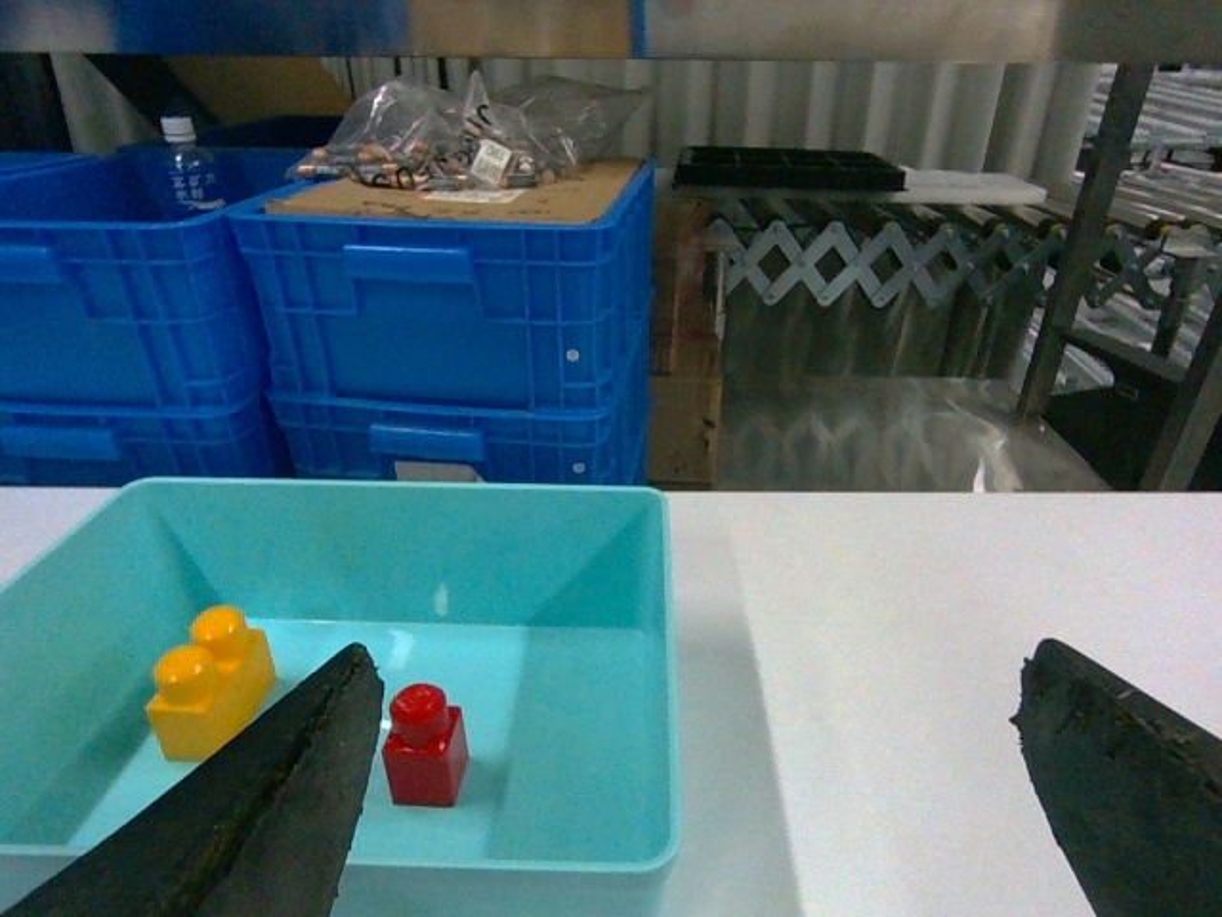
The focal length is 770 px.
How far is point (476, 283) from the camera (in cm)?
61.3
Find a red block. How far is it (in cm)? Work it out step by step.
Location: (424, 747)
Edge pixels: (424, 684), (424, 805)
Apparent span = 805 - 684 = 121 px
Actual span ≈ 6.0 cm
Depth = focal length * actual span / apparent span = 770 * 6.0 / 121 = 38.2 cm
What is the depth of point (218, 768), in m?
0.075
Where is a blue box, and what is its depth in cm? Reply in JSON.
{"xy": [575, 633], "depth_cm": 48.0}
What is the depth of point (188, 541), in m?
0.462
